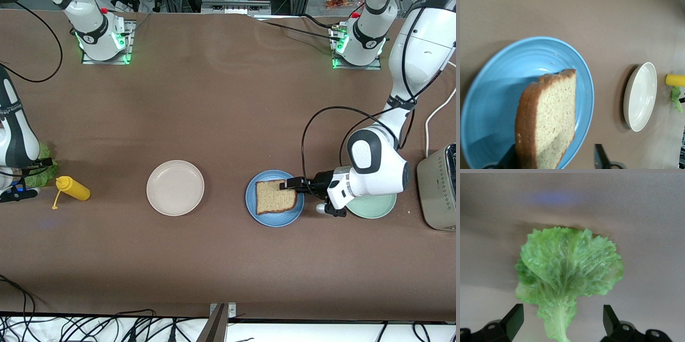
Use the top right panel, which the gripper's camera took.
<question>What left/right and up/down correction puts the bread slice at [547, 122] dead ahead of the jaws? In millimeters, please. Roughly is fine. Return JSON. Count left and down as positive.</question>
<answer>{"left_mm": 7, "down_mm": -36}</answer>
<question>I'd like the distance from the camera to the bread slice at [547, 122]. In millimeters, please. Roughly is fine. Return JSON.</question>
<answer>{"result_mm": 135}</answer>
